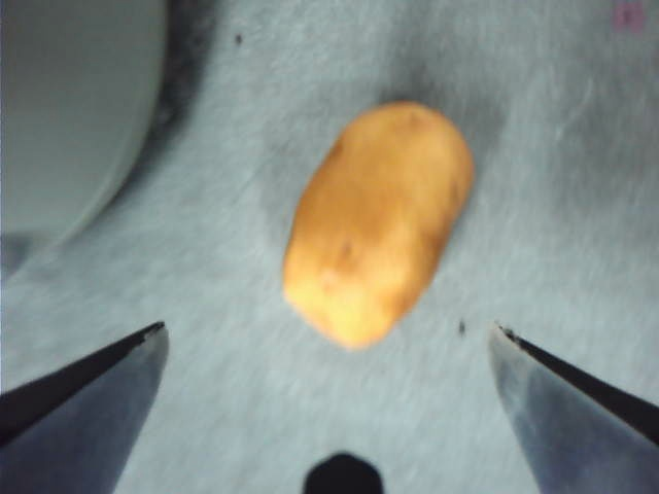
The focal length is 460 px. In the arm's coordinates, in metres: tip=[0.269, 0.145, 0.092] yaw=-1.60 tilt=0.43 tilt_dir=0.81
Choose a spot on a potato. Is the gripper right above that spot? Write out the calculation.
Potato: pixel (381, 205)
Going straight down, the gripper lands at: (364, 312)
Offset right in the image ≈ 0.005 m
Offset up in the image ≈ 0.037 m
Image right, in the arm's axes = (cos(yaw), sin(yaw)) = (cos(-1.60), sin(-1.60)) = (-0.029, -1.000)
Image up, in the arm's axes = (-sin(yaw), cos(yaw)) = (1.000, -0.029)
Move = offset right * image right + offset up * image up = 0.005 * (-0.029, -1.000) + 0.037 * (1.000, -0.029) = (0.037, -0.006) m
Target = tip + move = (0.269, 0.145) + (0.037, -0.006) = (0.306, 0.139) m
Distance to move = sqrt(0.037^2 + (-0.006)^2) = 0.037 m
Lined up (within 0.02 m)? 0.037 >= 0.02, so no
